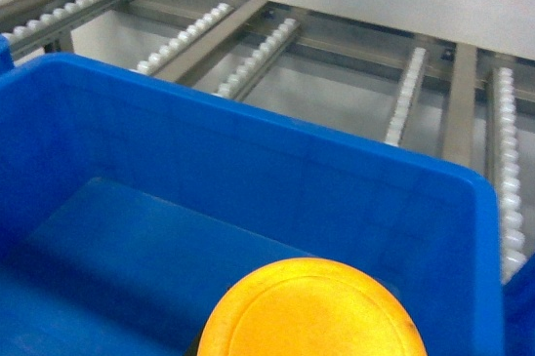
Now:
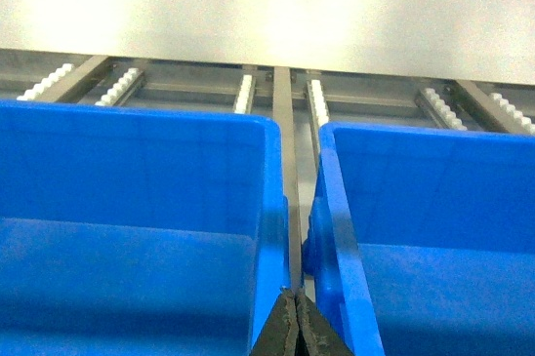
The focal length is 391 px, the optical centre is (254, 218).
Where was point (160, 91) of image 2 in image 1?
[314, 49]
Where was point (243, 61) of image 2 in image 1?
[418, 30]
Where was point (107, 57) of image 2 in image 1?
[266, 2]
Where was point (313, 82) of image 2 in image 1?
[503, 71]
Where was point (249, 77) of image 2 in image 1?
[422, 52]
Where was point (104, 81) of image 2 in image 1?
[258, 28]
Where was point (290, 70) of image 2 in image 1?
[477, 51]
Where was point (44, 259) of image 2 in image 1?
[173, 253]
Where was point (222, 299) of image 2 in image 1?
out of view
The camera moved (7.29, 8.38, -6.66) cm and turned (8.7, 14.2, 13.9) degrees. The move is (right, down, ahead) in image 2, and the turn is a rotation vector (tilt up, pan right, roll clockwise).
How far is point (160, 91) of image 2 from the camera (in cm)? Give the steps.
Match in image 1: (314, 49)
Lens distortion: small
Corrected for the turn = (314, 49) rotated by (-8.7, -14.2, -13.9) degrees = (183, 117)
Parallax in y = 117 - 91 = 26 px
Pixels from centre = 117 - 218 = -101 px
Depth = (focal length × move down - pixels from centre × move ahead) / parallax = (391 × 8.38 - (-101) × (-6.66)) / 26 = (3276.58 - 672.66) / 26 = 2603.92 / 26 = 100.2 cm
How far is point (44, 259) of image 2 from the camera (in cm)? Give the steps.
Match in image 1: (173, 253)
Lens distortion: small
Corrected for the turn = (173, 253) rotated by (-8.7, -14.2, -13.9) degrees = (81, 353)
Parallax in y = 353 - 259 = 94 px
Pixels from centre = 353 - 218 = 135 px
Depth = (focal length × move down - pixels from centre × move ahead) / parallax = (391 × 8.38 - 135 × (-6.66)) / 94 = (3276.58 - (-899.1)) / 94 = 4175.68 / 94 = 44.4 cm
